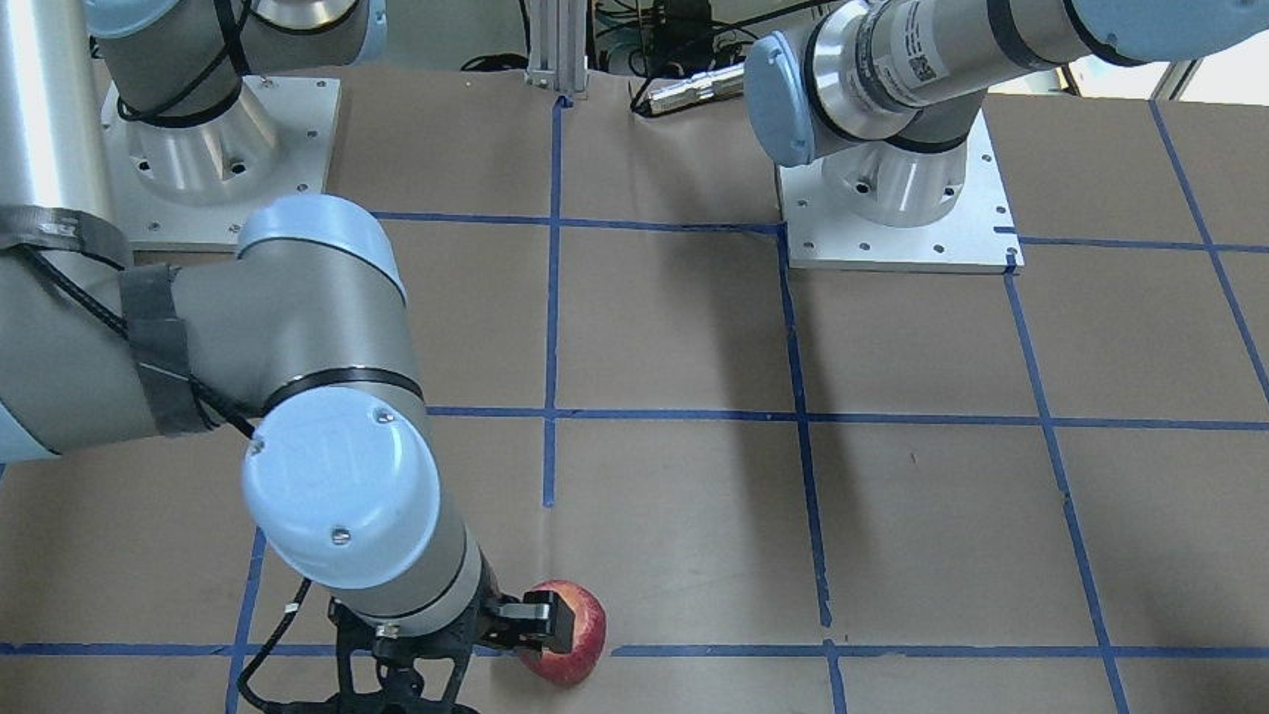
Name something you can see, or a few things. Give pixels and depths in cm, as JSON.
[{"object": "black power adapter", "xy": [680, 28], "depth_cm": 222.0}]
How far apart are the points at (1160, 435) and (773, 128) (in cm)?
47.3
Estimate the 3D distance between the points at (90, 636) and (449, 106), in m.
0.690
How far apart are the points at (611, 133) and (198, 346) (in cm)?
79.9
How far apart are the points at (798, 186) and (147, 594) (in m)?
0.765
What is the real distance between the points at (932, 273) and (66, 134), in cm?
84.2
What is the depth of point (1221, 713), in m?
0.857
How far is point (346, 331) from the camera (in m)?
0.467
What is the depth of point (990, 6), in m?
0.688
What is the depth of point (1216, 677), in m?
0.868
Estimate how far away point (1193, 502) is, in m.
0.951
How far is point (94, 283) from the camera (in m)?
0.470
